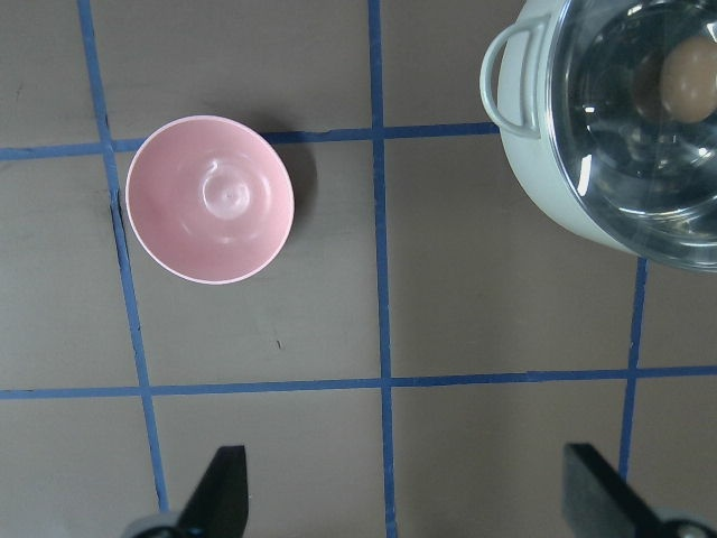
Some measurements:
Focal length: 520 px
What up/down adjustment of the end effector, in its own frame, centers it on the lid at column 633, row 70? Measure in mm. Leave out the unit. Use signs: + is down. -182
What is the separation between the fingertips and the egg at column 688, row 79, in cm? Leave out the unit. 35.4
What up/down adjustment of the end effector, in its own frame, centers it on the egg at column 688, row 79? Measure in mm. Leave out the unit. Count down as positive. -170
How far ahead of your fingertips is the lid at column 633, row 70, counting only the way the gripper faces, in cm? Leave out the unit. 24.2
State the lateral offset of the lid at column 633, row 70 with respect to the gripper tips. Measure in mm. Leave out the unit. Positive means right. +189
